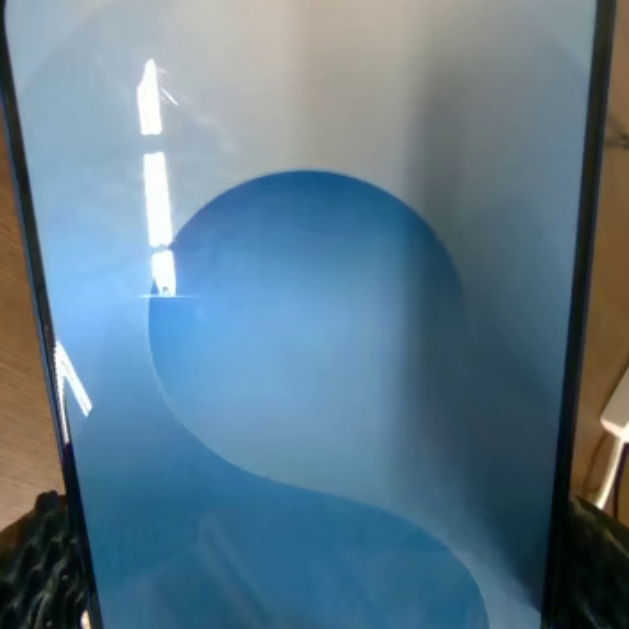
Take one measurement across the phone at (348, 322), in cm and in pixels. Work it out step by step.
Physical size ≈ 7.4 cm
Opposite edges: (38, 322), (583, 322)
Size in pixels = 583 − 38 = 545 px
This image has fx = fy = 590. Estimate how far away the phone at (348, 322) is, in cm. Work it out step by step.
Distance from the camera = focal length × physical size / size in pixels = 590 × 7.4 / 545 = 8.0 cm
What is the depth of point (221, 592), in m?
0.091
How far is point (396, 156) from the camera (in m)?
0.074
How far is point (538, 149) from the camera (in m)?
0.073
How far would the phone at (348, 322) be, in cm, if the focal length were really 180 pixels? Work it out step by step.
Distance from the camera = focal length × physical size / size in pixels = 180 × 7.4 / 545 = 2.4 cm
